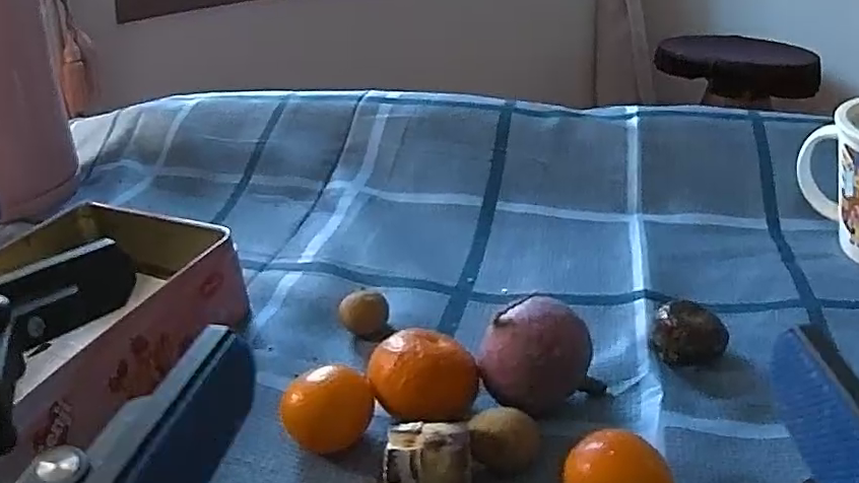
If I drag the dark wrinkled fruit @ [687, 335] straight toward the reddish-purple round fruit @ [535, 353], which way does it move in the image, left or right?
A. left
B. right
A

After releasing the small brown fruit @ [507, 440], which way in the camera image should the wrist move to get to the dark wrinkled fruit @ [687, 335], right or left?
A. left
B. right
B

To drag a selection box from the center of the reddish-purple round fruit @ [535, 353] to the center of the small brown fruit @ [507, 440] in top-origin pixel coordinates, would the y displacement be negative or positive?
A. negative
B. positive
B

